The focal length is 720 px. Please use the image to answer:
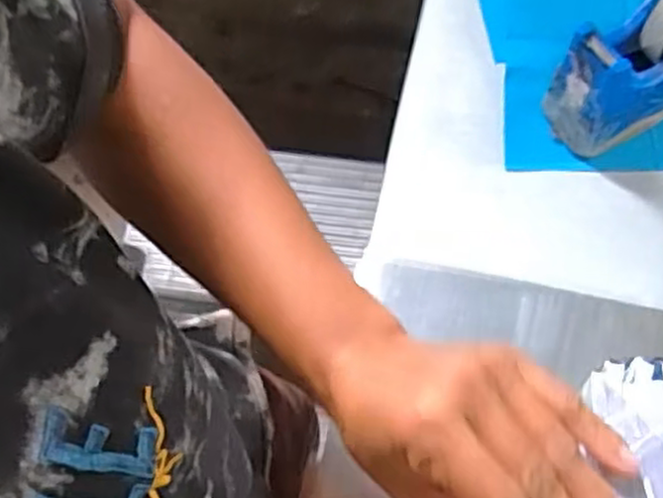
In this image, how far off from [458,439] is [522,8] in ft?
1.511

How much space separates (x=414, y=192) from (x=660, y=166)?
0.616ft

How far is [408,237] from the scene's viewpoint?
0.531m

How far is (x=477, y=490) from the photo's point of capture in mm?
228

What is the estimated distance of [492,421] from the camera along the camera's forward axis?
23.9 cm

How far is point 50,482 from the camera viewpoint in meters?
0.212

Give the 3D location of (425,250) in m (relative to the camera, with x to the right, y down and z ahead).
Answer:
(0.070, 0.002, 0.523)

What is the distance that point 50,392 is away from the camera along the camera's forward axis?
21.8cm

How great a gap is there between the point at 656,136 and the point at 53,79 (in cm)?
43.5

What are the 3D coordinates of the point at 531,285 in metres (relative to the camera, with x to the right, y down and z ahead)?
(0.144, 0.026, 0.501)

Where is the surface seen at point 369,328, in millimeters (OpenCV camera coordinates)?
(17, 35, 309)

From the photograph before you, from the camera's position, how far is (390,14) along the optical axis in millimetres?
1212

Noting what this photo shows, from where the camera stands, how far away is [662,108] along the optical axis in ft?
1.764

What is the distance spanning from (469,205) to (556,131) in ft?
0.304

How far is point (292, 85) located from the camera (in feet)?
4.277

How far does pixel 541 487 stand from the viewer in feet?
0.768
